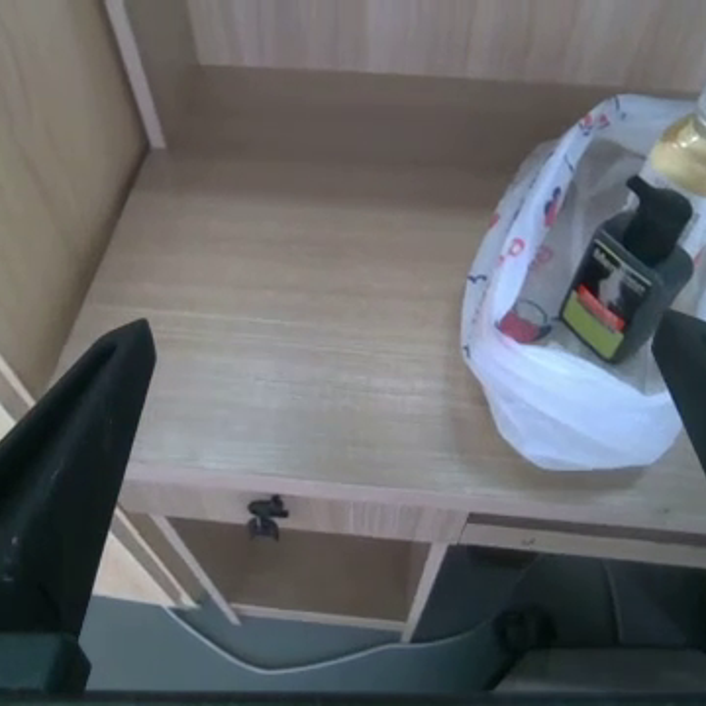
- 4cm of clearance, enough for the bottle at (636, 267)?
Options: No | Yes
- No
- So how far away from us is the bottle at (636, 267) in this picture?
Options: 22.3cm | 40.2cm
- 40.2cm
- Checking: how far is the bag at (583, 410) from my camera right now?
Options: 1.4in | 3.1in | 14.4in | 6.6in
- 14.4in
